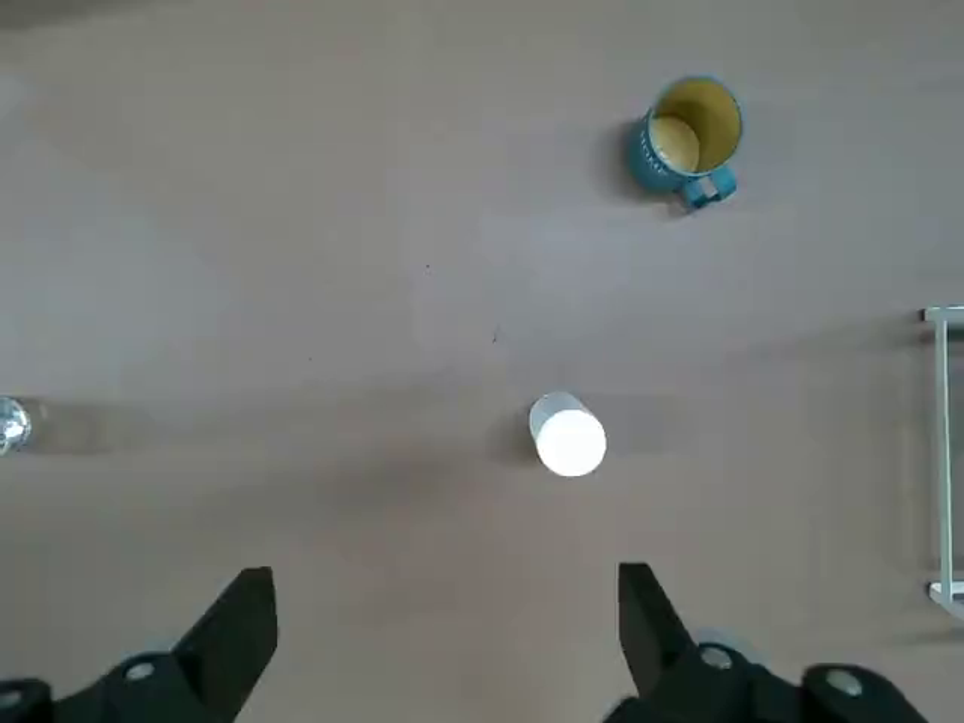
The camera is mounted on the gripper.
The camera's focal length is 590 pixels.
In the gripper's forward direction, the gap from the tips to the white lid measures thirteen inches.
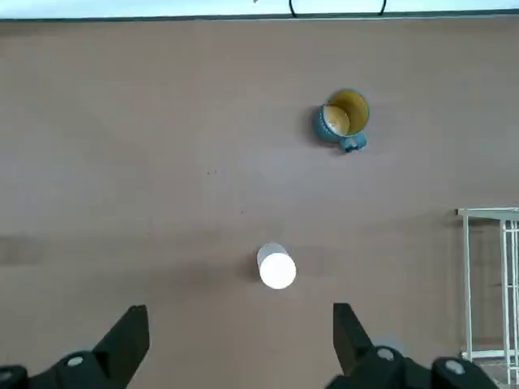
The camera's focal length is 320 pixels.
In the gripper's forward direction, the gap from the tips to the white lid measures thirteen inches.
